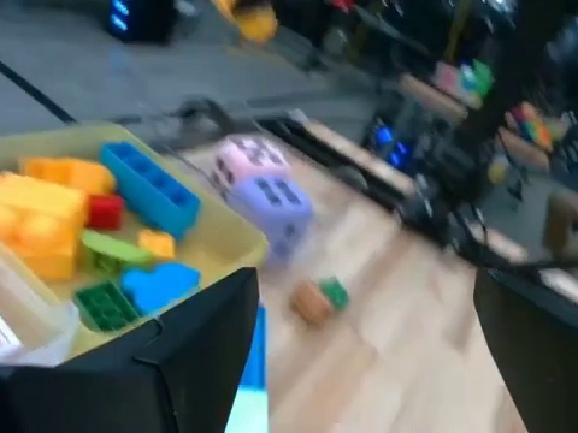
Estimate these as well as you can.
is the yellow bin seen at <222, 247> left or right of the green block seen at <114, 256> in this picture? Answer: Right
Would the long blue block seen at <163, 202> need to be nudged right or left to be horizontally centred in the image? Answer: Right
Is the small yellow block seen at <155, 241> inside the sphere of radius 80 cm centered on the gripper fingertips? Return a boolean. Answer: True
